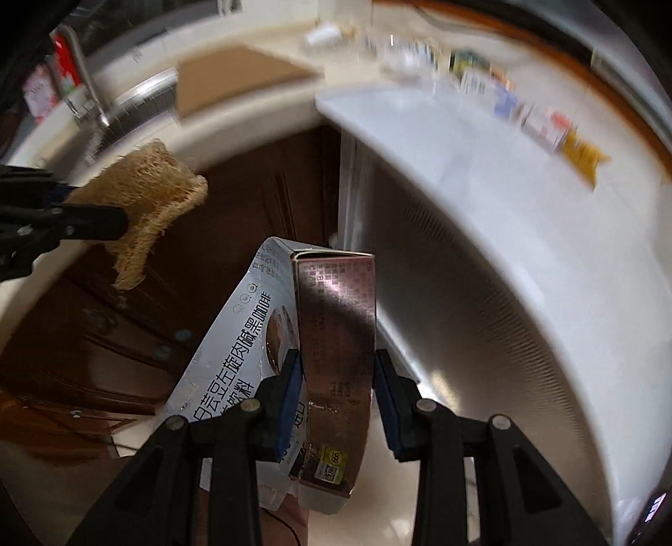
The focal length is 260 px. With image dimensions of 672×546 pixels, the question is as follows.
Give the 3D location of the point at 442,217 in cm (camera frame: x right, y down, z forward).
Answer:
(6.6, -4.4, 14.8)

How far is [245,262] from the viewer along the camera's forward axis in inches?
14.86

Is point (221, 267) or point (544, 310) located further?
point (221, 267)

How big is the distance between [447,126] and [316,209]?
0.231m

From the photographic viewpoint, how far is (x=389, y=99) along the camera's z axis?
19.9 cm

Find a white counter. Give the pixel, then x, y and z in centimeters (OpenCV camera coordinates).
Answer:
(483, 168), at (11.1, -9.1, 15.7)

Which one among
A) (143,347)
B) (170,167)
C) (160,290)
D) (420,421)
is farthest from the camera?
(143,347)

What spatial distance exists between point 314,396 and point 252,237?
28.1 cm

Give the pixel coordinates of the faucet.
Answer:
[84,80]

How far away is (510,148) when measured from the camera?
179 millimetres

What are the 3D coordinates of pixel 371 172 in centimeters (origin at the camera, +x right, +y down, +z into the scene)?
(3.4, -11.6, 24.0)

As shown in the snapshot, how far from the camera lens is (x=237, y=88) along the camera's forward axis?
0.198 m

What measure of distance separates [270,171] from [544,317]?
0.933 ft

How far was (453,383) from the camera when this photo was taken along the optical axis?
1.036 feet

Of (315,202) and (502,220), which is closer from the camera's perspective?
(502,220)

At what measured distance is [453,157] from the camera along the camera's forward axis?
0.521 ft

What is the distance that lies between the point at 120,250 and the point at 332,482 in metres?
0.171

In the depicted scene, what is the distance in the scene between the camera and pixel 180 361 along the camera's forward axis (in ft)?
1.561

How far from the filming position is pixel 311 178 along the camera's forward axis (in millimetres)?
308
